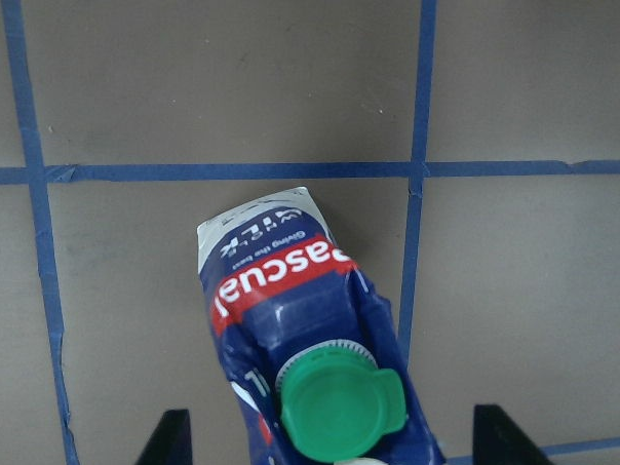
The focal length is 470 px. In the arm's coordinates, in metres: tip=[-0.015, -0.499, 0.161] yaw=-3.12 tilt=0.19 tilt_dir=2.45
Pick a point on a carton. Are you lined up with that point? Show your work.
Carton: at (292, 299)
Spot straight below the gripper: (329, 421)
Error right in the image ≈ -0.012 m
Error up in the image ≈ 0.046 m
Image right, in the arm's axes = (cos(yaw), sin(yaw)) = (cos(-3.12), sin(-3.12)) = (-1.000, -0.022)
Image up, in the arm's axes = (-sin(yaw), cos(yaw)) = (0.022, -1.000)
Move = error right × image right + error up × image up = -0.012 × (-1.000, -0.022) + 0.046 × (0.022, -1.000) = (0.013, -0.046) m
New position = tip + move = (-0.015, -0.499) + (0.013, -0.046) = (-0.002, -0.545) m
Distance to move = √(0.013² + (-0.046)²) = 0.048 m
Lined up (within 0.02 m)? 0.048 ≥ 0.02, so no
